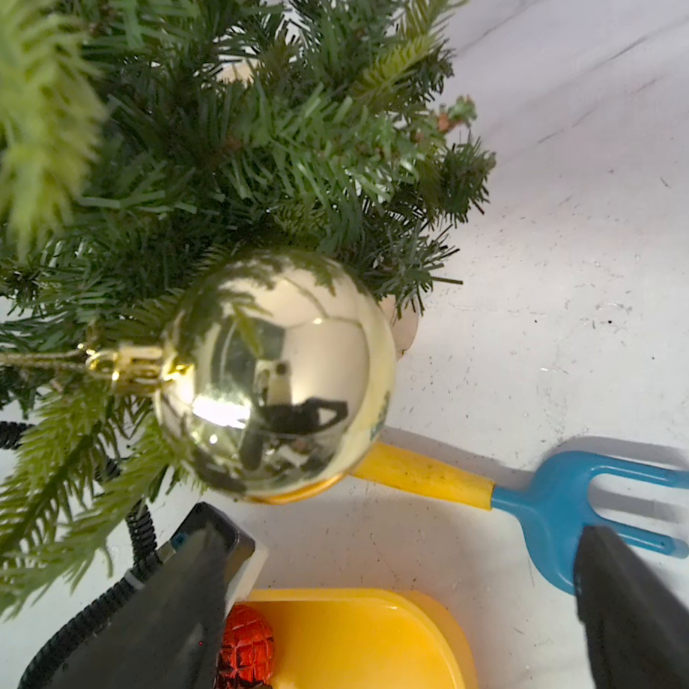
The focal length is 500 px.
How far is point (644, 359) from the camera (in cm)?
32.0
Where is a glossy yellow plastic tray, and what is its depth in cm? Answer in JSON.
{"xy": [370, 649], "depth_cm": 32.5}
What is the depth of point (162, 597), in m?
0.077
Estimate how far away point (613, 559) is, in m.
0.085
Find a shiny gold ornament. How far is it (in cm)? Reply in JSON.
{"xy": [275, 384], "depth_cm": 11.2}
